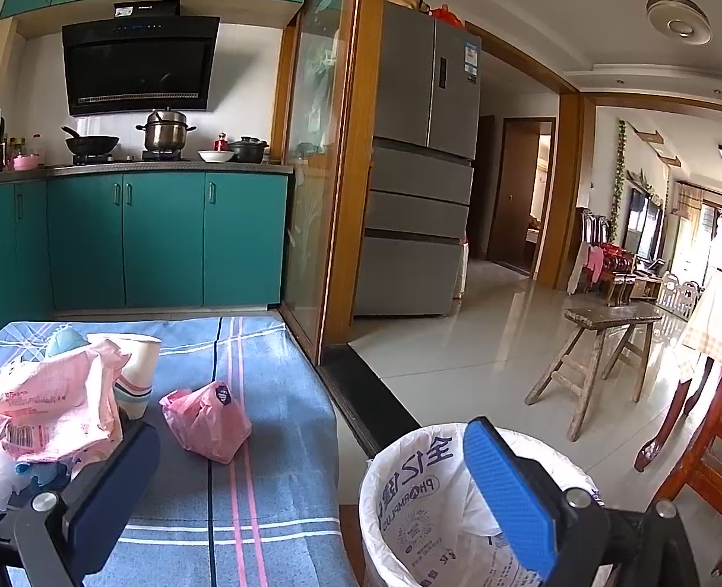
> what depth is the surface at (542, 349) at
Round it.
2.1 meters
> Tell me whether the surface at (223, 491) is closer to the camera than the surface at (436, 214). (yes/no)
Yes
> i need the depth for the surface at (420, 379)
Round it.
1.5 meters
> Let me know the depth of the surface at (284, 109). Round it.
2.0 meters
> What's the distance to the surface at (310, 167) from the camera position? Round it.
1.6 meters
